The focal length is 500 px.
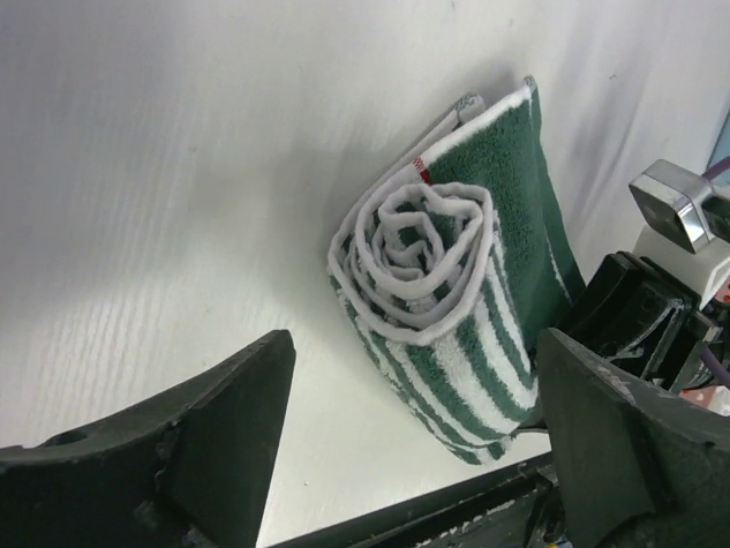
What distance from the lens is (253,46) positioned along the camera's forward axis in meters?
0.163

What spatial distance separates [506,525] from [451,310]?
36.5 cm

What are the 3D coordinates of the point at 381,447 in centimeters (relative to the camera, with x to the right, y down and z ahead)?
(1.0, 9.8, 28.2)

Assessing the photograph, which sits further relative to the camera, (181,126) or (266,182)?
(266,182)

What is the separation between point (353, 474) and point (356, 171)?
0.546ft

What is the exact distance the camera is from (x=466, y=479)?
36.7 centimetres

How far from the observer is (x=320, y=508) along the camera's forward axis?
26.5 centimetres

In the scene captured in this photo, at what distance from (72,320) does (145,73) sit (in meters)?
0.075

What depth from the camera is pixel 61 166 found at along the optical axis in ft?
0.465

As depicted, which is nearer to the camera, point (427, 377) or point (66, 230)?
point (66, 230)

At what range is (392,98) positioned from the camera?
8.06 inches

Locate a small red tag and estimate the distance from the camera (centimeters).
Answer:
(421, 170), 20.8 centimeters

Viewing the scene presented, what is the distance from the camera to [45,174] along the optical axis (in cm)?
14.0

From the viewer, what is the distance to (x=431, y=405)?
0.716 ft

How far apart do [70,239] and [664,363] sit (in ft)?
0.929

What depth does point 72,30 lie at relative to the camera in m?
0.133

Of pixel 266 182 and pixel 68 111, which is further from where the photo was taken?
pixel 266 182

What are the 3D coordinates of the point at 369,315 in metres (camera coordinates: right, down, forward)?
(0.002, 0.015, 0.184)
